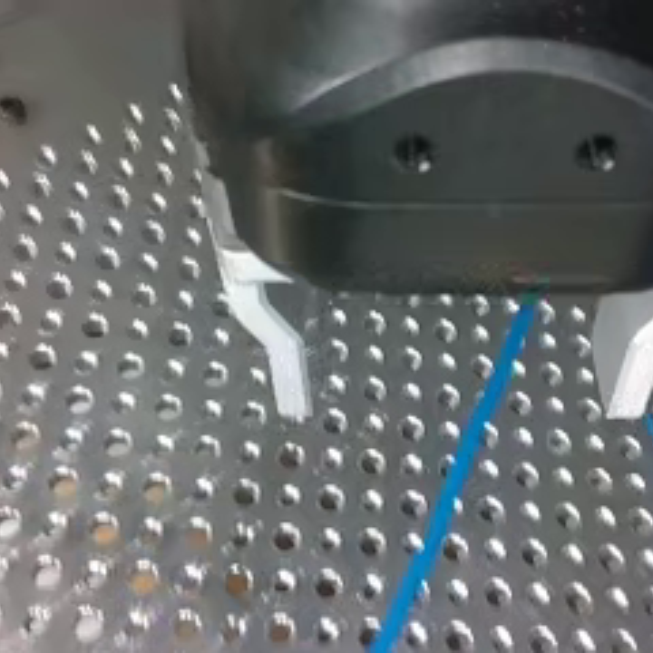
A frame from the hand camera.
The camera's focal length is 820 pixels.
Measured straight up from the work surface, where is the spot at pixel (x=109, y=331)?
0.0 cm.
